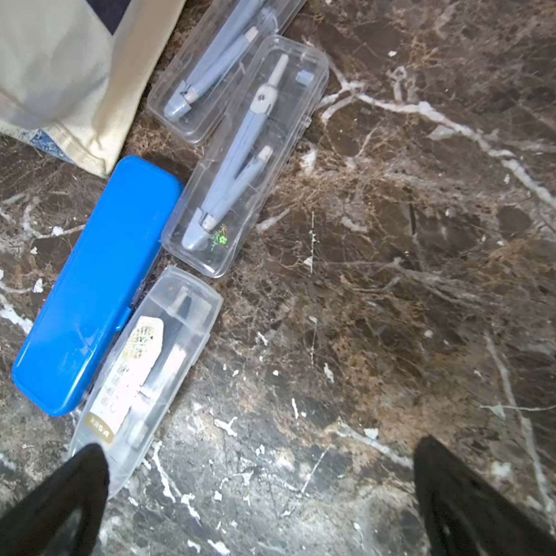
The width of the case at 265,123 is 48 millimeters.
The longest visible dimension of the case at 265,123 is 143 millimeters.
Along the camera's viewing axis, the case at 265,123 is 190 millimeters out.
